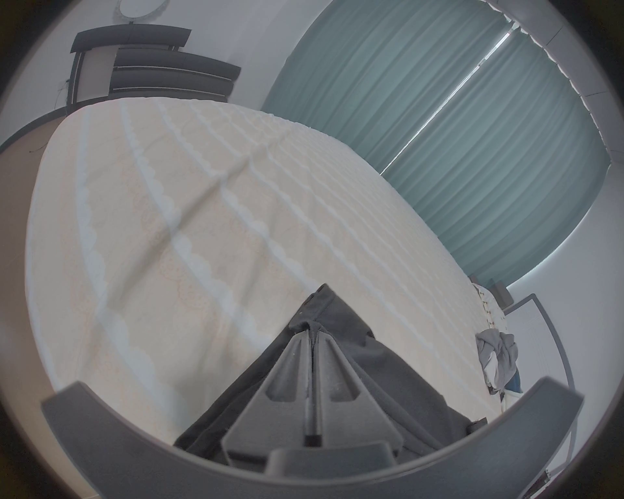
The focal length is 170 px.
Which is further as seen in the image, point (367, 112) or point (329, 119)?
point (329, 119)

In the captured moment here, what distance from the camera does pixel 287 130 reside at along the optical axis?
0.48m

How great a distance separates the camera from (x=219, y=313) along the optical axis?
0.11 m

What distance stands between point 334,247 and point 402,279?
0.553 ft

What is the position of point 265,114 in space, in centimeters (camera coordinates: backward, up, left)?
(-47.7, 47.0, 16.1)

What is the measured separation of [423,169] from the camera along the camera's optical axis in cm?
117.5

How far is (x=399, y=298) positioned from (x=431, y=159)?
1.45 meters

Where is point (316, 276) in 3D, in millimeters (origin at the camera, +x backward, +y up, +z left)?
(-183, -30, -5)

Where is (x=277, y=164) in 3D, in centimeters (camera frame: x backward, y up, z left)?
(-28.8, 15.7, 6.4)

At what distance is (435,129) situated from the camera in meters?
0.98

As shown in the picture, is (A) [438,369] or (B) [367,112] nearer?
(A) [438,369]

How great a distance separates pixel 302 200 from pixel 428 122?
1.53 metres

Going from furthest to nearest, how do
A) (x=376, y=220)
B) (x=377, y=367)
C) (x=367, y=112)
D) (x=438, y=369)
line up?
1. (x=367, y=112)
2. (x=376, y=220)
3. (x=438, y=369)
4. (x=377, y=367)

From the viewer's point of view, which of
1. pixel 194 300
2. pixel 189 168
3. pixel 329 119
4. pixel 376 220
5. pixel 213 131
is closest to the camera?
pixel 194 300

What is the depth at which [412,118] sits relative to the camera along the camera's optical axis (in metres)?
1.04

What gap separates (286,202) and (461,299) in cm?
76.0

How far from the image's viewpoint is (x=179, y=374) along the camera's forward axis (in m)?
0.07

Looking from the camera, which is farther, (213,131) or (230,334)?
(213,131)

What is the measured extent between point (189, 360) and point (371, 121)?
1.76m

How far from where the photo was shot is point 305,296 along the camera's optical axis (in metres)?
0.16

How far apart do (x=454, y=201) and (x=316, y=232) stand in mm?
1552

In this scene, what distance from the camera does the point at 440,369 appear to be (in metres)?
0.20

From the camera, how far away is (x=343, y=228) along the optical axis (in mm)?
279
